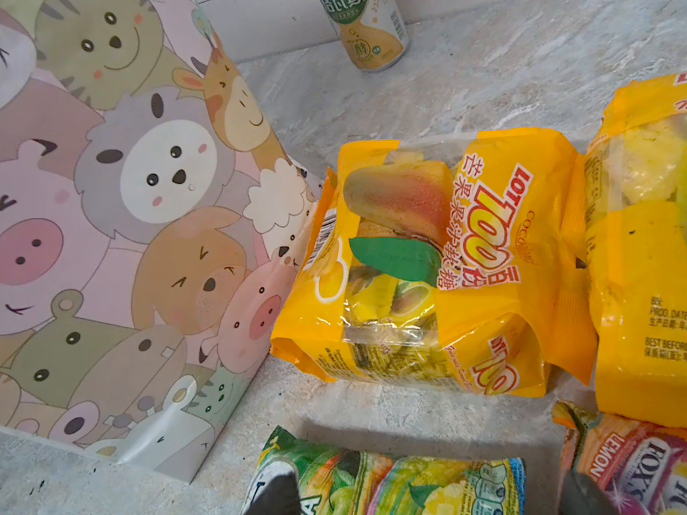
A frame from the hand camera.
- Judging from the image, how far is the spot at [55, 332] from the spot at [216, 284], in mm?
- 74 millimetres.
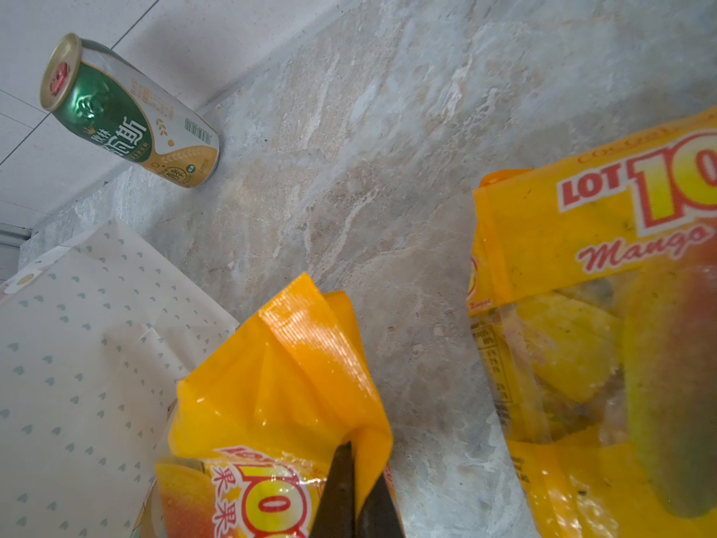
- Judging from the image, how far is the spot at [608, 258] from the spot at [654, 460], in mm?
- 60 millimetres.
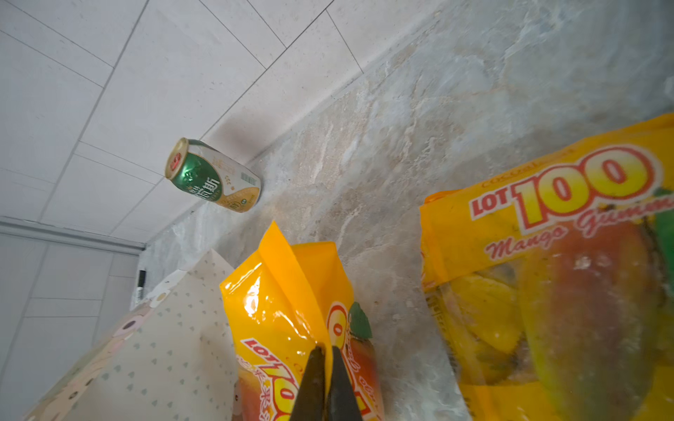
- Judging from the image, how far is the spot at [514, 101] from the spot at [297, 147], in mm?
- 247 millimetres.
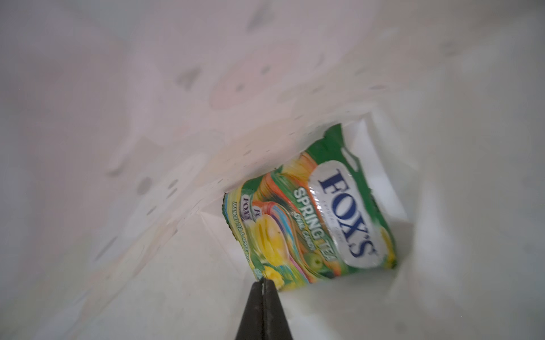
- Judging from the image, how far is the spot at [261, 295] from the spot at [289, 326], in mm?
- 129 millimetres.
